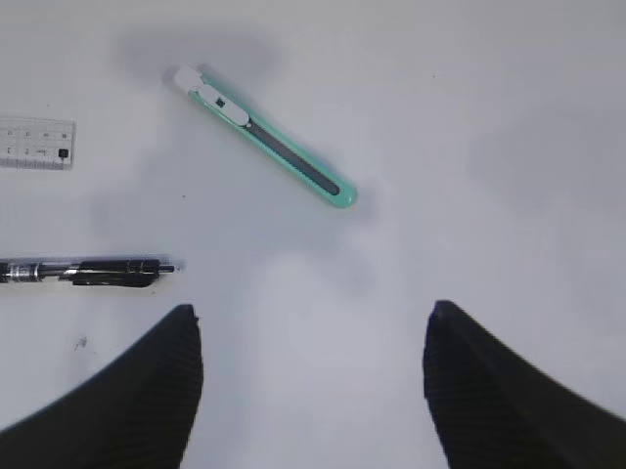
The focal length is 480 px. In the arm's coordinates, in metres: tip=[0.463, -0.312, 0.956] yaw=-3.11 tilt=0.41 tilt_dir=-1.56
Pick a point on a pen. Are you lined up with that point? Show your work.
Pen: pixel (120, 273)
Going straight down, the gripper lands at: (303, 252)
Error right in the picture ≈ -0.103 m
Error up in the picture ≈ -0.010 m
Picture right, in the arm's axes = (cos(yaw), sin(yaw)) = (cos(-3.11), sin(-3.11)) = (-1.000, -0.032)
Picture up, in the arm's axes = (-sin(yaw), cos(yaw)) = (0.032, -1.000)
Move = error right × picture right + error up × picture up = -0.103 × (-1.000, -0.032) + (-0.010) × (0.032, -1.000) = (0.103, 0.013) m
Target = tip + move = (0.463, -0.312) + (0.103, 0.013) = (0.566, -0.299) m
Distance to move = √(0.103² + 0.013²) = 0.104 m
Lined up (within 0.02 m)? 0.104 ≥ 0.02, so no
